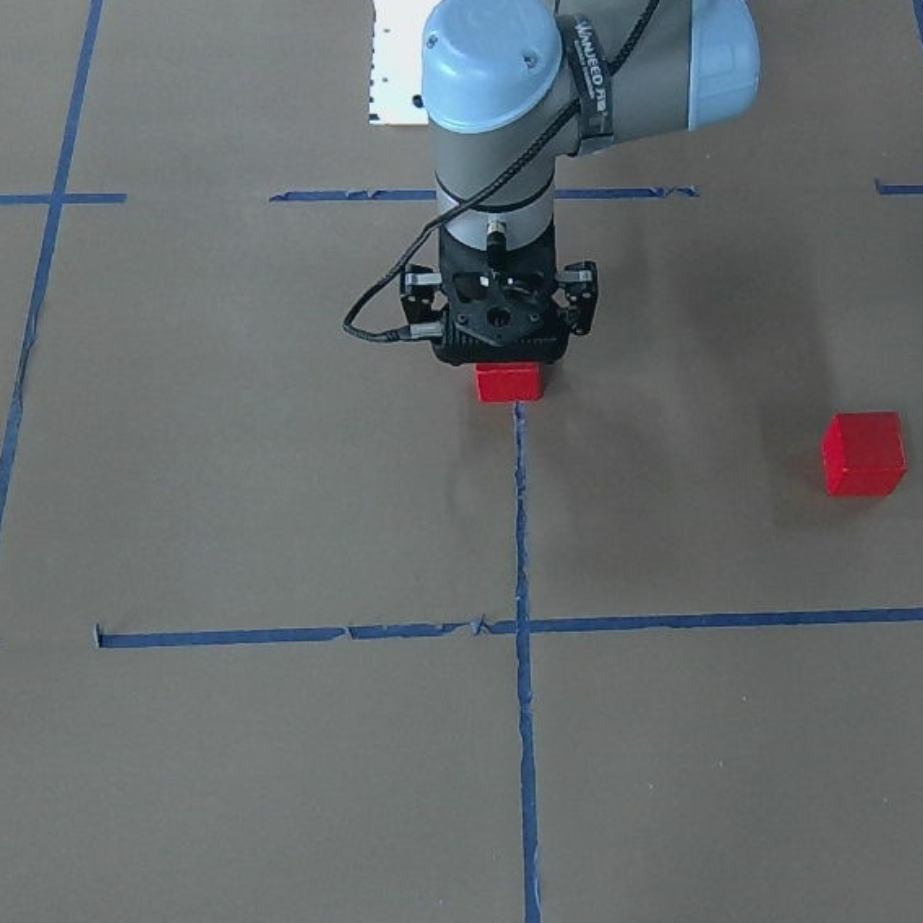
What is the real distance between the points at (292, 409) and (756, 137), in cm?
48.9
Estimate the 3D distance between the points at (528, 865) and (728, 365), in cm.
42.5
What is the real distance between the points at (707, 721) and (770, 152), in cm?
53.1
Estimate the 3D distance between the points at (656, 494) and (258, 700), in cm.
33.5
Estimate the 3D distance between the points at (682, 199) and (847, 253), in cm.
15.3
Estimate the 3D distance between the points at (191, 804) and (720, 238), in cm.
62.3
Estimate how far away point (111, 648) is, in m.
0.82
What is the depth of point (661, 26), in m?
0.63
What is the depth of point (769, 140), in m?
1.04
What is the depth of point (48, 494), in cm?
86.0
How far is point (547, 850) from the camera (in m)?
0.77
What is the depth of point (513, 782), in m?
0.79
